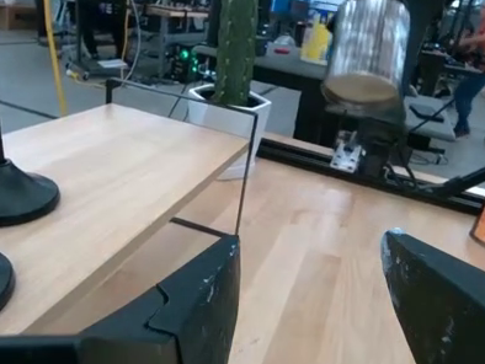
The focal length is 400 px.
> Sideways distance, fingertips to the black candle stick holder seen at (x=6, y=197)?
18.3 cm to the left
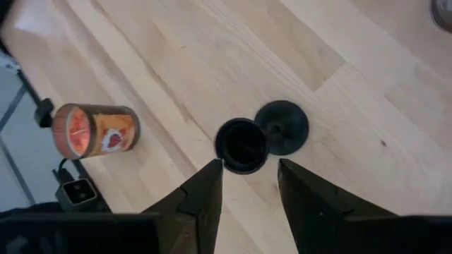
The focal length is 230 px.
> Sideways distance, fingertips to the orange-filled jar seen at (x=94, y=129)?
18.4 cm to the left
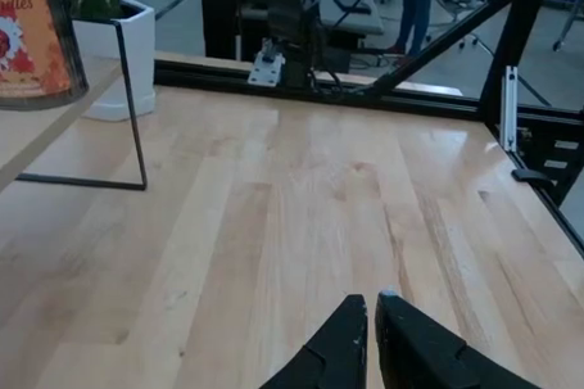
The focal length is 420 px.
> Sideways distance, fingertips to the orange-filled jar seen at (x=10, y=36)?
21.1 cm to the left
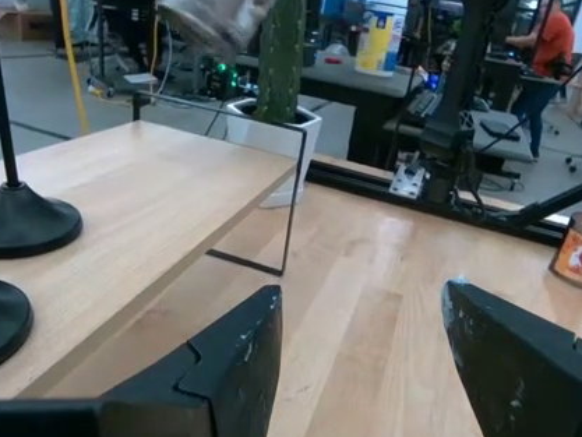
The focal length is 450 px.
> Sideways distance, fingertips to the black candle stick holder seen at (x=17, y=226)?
18.2 cm to the left
